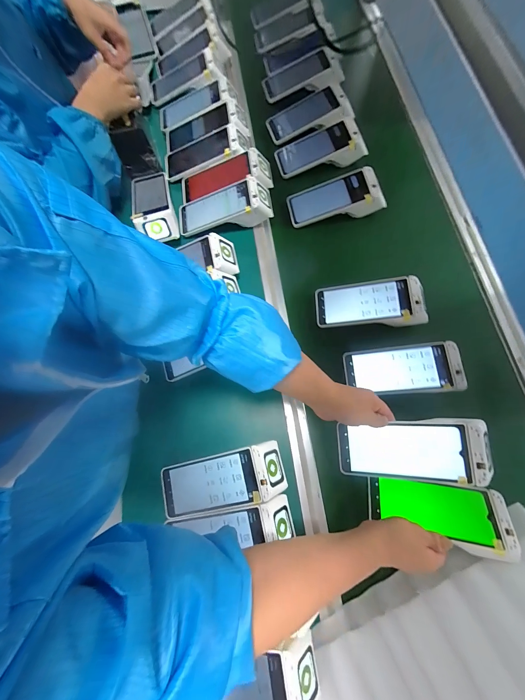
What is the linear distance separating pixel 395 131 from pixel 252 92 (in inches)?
16.06

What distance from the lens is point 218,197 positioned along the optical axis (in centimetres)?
56.4

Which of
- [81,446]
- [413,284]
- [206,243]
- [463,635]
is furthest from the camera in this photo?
[206,243]

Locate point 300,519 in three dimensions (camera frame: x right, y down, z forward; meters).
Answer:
(0.063, 0.284, 0.445)

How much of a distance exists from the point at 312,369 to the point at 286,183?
0.49 metres

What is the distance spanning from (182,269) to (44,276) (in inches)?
4.44

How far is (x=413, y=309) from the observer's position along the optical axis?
18.27 inches

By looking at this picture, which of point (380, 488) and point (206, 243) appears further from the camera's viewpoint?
point (206, 243)

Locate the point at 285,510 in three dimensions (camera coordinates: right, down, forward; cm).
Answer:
(3.5, 24.9, 41.0)

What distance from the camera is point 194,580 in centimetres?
21.8

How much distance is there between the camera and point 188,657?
0.19 meters

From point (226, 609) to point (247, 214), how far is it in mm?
585

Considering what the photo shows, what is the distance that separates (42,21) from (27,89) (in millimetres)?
248

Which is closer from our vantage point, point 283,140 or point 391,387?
point 391,387

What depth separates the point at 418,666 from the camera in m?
0.34

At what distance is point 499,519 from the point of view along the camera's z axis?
370mm

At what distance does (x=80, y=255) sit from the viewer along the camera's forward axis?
185 millimetres

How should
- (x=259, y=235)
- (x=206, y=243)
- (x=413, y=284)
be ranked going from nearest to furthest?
(x=413, y=284) → (x=206, y=243) → (x=259, y=235)

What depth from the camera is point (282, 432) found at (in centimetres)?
49.0

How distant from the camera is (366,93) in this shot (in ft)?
2.40

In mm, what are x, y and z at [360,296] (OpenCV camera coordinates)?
(187, -102, 504)

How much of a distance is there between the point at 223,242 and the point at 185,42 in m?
0.70
